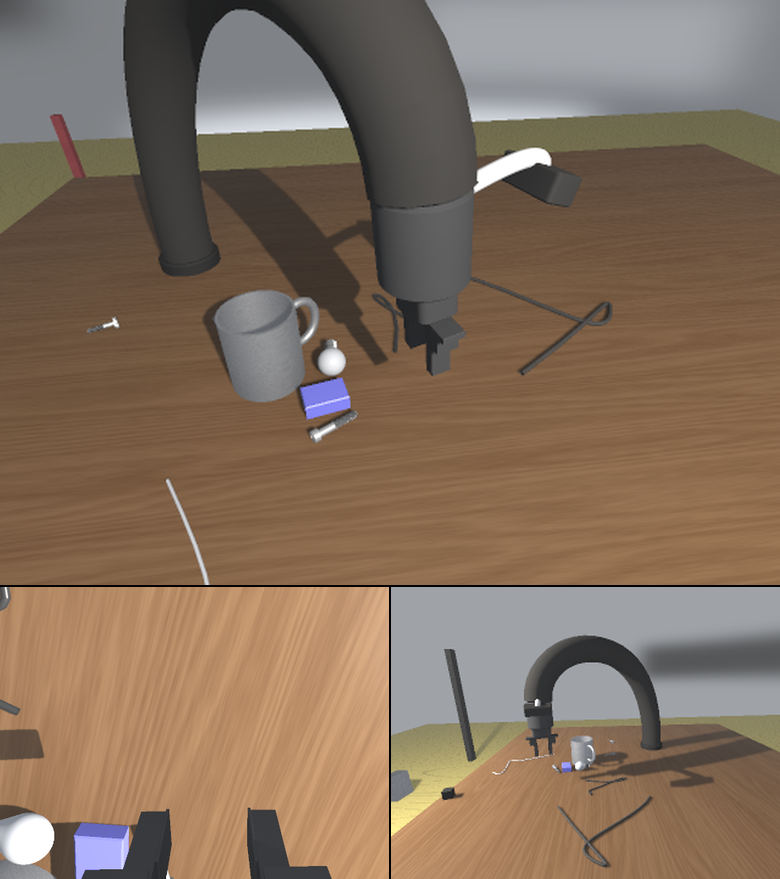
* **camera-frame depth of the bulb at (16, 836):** 240 mm
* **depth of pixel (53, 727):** 247 mm
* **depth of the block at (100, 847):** 252 mm
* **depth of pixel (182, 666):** 231 mm
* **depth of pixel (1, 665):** 236 mm
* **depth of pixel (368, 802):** 252 mm
